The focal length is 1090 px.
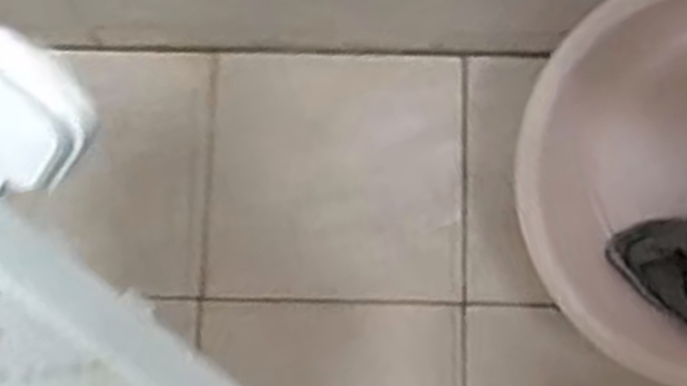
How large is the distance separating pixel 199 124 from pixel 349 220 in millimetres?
215

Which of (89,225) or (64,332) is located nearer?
(64,332)

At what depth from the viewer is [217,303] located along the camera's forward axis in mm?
1252

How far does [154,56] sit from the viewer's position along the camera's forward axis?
1.331 m

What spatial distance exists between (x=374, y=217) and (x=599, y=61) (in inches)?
14.65

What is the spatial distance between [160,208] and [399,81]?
32.1 centimetres

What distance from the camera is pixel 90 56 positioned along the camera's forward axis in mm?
1307

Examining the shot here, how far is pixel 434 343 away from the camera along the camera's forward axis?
1236mm

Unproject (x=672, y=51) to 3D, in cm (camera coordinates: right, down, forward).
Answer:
(29.8, -12.8, 97.6)

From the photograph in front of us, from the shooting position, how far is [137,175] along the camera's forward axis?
127.8 centimetres

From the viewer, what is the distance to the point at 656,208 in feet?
3.403

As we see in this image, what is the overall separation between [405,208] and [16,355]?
0.805 meters

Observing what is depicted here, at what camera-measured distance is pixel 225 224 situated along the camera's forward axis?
128.5cm

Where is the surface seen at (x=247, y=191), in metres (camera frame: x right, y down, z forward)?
(-0.114, -0.002, 1.299)

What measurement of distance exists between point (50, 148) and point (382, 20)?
0.779 metres

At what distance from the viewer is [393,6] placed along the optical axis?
3.798 ft

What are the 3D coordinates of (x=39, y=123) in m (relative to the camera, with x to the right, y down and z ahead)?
(-0.120, -0.028, 0.433)

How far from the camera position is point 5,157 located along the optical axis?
0.460m

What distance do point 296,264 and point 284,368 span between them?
121 millimetres
